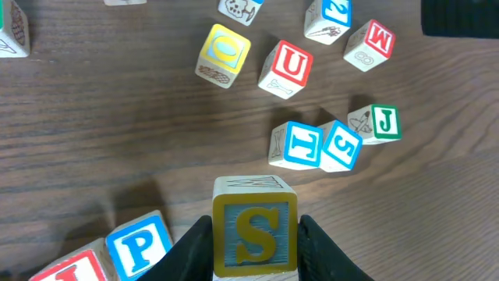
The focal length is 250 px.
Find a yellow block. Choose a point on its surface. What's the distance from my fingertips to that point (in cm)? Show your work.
Where the fingertips would meet: at (248, 230), depth ≈ 9.5 cm
Yellow block: at (226, 47), depth ≈ 17.9 cm
Ahead = object depth - fingertip depth = 17.9 - 9.5 = 8.4 cm
Right of the fingertips ≈ -1.7 cm
Down from the fingertips ≈ -10.0 cm
Straight-line distance = sqrt(ahead^2 + right^2 + down^2) = sqrt(8.4^2 + (-1.7)^2 + (-10.0)^2) = 13.2 cm
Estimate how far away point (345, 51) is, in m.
0.252
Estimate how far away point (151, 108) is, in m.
0.185
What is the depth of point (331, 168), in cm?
21.2
